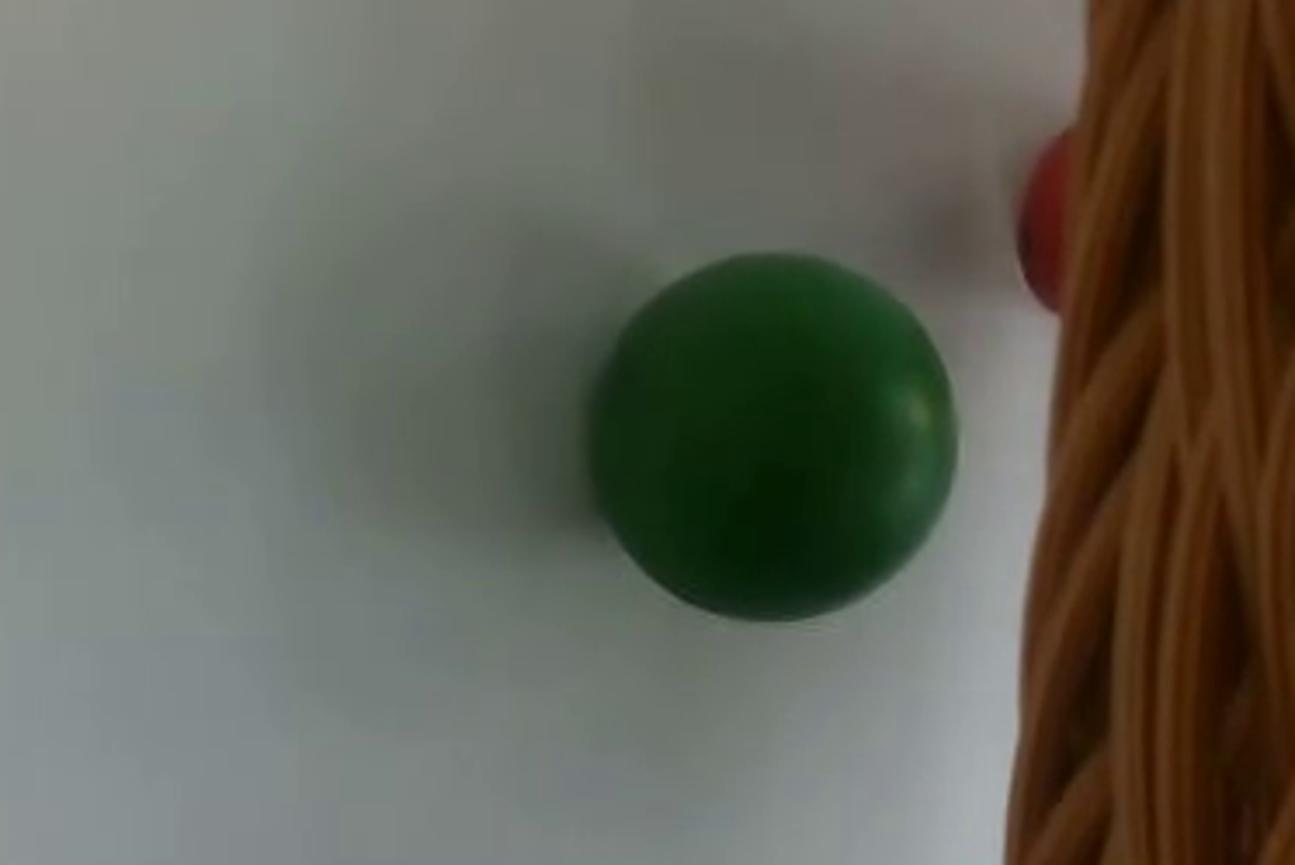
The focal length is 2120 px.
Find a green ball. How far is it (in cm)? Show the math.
Location: (775, 408)
Endpoints: (609, 519), (936, 356)
Apparent span = √((936 - 609)² + (519 - 356)²) = 365 px
True span ≈ 4.4 cm
Distance from the camera = focal length × true span / apparent span = 2120 × 4.4 / 365 = 25.6 cm
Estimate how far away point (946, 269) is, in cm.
30.4
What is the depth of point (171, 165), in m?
0.242
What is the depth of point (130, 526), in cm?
24.8
